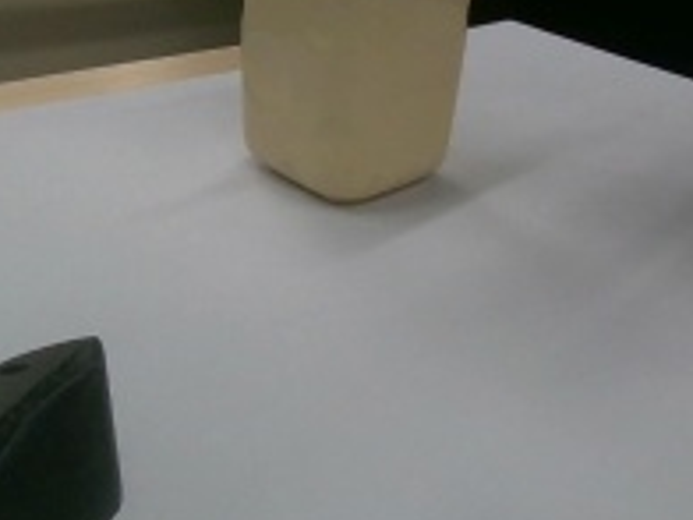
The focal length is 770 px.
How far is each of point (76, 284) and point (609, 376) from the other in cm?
19.8

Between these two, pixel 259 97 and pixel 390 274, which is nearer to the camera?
pixel 390 274

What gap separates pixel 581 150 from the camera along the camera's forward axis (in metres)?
0.45

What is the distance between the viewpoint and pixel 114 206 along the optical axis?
1.131ft

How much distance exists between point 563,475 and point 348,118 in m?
0.18

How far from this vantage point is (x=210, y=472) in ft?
0.71

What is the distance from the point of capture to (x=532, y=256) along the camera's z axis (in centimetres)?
33.4

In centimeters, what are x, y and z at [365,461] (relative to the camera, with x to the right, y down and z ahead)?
(0.6, 5.9, 22.2)

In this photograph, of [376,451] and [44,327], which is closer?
[376,451]

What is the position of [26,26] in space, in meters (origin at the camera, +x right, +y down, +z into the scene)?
(-0.596, -0.434, 1.513)

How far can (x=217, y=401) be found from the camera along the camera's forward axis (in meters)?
0.24

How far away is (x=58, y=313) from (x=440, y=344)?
0.14 metres

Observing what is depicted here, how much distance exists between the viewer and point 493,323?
28.8 cm

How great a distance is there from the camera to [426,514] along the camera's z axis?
206 mm

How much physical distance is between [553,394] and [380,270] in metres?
0.09

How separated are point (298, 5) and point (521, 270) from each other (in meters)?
0.14

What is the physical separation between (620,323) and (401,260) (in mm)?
93

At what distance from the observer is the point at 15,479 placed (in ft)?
0.24

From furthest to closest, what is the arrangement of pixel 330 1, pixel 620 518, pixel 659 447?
pixel 330 1, pixel 659 447, pixel 620 518

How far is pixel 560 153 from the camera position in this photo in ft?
1.45

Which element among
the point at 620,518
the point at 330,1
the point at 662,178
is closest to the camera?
the point at 620,518

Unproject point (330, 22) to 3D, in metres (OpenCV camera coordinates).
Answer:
(-0.006, -0.095, 0.318)
